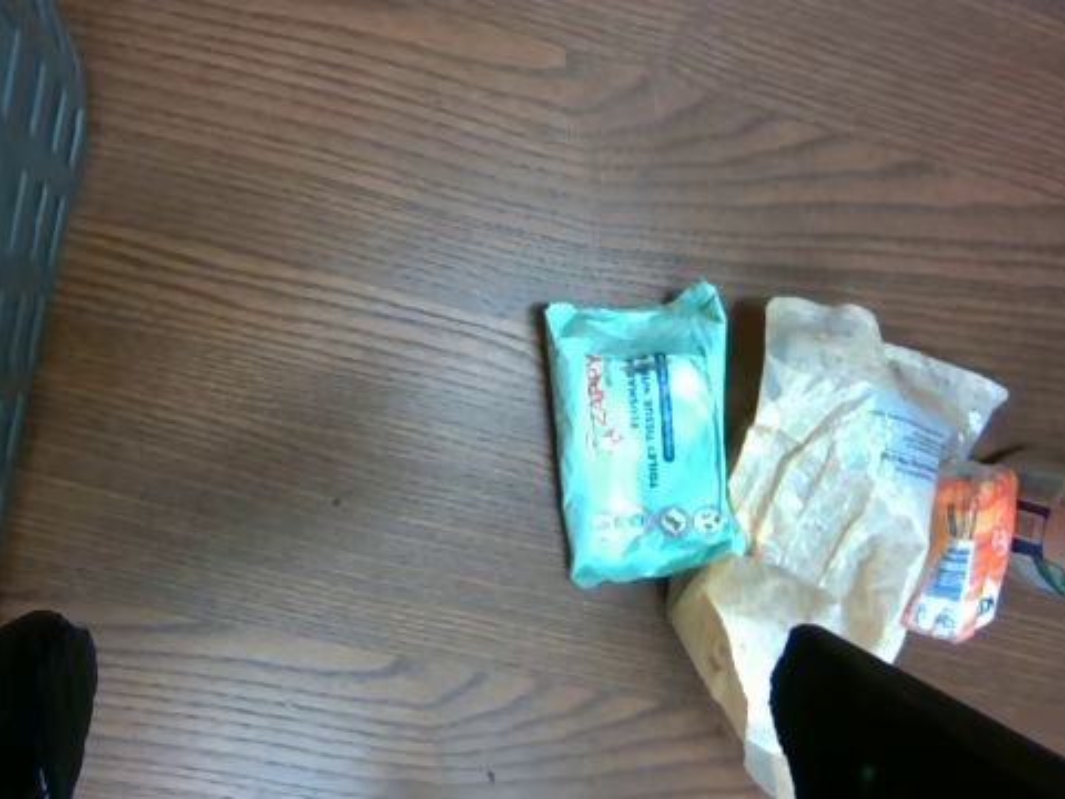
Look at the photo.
Q: Which direction would be a mistaken instruction for sliding from the teal packet seen at (637, 356) over to the orange packet seen at (972, 509) in this image, left or right?
A: left
Q: Does nudging the orange packet seen at (972, 509) toward the right edge of the picture mean closing in on the teal packet seen at (637, 356) sideways?
A: no
Q: If y grows downward from the top of the photo, does the orange packet seen at (972, 509) have a smaller y than the teal packet seen at (637, 356)?
A: no
Q: If the image were displayed upside down on a monitor, which of the orange packet seen at (972, 509) or the teal packet seen at (637, 356) would a viewer see further up the screen?
A: the orange packet
